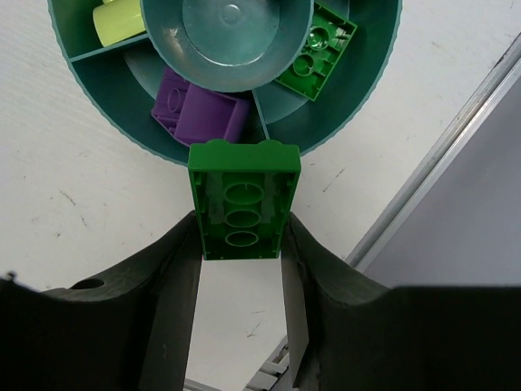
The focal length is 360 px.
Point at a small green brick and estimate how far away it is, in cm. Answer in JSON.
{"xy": [242, 182], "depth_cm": 10.5}
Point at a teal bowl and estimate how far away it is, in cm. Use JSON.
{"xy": [228, 18], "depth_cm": 21.4}
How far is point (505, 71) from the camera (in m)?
0.269
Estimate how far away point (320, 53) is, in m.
0.205
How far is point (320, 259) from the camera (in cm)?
9.3
